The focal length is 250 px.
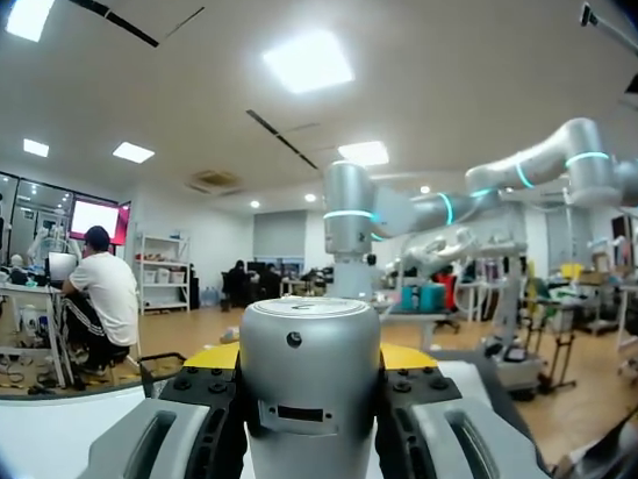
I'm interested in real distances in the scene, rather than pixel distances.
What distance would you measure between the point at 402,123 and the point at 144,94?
286.0 centimetres

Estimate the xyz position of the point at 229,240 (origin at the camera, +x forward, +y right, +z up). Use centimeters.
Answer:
(560.3, -212.8, -1.4)

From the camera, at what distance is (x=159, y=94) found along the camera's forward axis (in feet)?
5.878

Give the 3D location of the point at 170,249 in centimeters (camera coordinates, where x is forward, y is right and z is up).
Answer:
(442.6, -306.7, -20.3)

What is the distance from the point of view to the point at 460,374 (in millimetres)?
443

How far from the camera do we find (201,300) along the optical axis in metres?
4.847

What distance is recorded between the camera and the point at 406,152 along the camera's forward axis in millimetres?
3180

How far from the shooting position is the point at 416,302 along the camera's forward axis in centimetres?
147.4

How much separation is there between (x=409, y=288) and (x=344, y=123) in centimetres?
201.1

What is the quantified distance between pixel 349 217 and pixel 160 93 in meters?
2.554

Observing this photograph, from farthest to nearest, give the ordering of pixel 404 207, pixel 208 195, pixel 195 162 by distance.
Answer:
1. pixel 208 195
2. pixel 195 162
3. pixel 404 207

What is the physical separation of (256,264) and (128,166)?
3.524 meters

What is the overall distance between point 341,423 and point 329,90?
2.454 m

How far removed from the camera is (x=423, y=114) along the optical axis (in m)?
2.254

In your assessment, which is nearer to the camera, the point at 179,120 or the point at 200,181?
the point at 179,120

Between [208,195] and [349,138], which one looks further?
[208,195]

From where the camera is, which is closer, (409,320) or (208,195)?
(409,320)

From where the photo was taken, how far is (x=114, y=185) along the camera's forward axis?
3.921 m

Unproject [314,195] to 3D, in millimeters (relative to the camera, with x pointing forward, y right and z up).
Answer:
(5033, -94, 899)

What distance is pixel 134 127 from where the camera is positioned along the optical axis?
2.219m

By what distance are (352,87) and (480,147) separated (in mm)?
1996

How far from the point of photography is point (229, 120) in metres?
2.470

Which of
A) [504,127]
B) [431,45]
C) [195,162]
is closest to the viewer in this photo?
[431,45]
